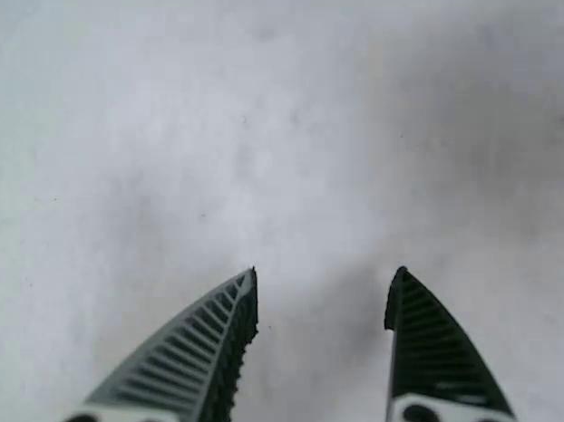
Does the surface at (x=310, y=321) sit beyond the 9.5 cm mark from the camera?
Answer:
yes
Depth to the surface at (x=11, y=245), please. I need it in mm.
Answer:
205 mm
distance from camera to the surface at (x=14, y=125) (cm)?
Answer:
22.0 cm
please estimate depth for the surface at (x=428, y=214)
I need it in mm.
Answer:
138 mm
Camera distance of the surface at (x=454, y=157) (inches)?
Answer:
5.5 in
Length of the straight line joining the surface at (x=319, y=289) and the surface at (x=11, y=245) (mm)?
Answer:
161 mm
